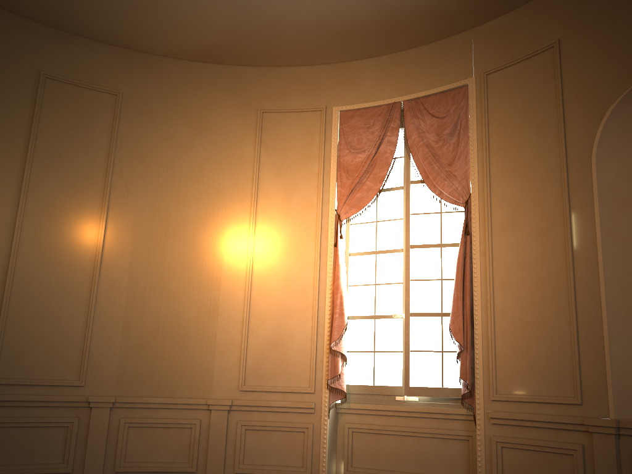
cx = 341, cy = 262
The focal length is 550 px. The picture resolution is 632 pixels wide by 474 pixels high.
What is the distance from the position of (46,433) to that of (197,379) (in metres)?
1.28

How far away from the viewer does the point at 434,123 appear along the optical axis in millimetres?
5043

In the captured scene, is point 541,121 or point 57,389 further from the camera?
point 57,389

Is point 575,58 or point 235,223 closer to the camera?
point 575,58

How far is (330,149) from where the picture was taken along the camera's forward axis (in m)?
5.41

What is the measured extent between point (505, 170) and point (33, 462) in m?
4.57

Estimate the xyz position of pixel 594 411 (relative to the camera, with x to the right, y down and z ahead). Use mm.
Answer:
(1696, 1001, 3673)

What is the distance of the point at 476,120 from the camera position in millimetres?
4786

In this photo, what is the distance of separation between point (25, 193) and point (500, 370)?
4.29m

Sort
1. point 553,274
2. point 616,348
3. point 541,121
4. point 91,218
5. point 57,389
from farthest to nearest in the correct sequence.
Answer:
1. point 91,218
2. point 57,389
3. point 541,121
4. point 553,274
5. point 616,348

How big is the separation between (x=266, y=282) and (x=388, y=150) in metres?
1.71

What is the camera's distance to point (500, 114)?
15.2 ft

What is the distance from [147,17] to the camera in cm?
499

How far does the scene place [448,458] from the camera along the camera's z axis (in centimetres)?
457

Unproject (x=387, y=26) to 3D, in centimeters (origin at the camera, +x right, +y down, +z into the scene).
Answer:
(43, -216, 502)

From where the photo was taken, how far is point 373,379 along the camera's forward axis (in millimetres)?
4998

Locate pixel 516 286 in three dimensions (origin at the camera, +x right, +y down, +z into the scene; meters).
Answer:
(1.36, 0.19, 4.27)

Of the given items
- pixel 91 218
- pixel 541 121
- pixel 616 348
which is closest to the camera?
pixel 616 348

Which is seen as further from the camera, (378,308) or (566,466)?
(378,308)

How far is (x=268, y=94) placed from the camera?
564 cm

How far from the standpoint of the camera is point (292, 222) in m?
5.31

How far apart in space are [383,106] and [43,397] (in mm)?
4002

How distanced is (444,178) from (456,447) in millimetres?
2307
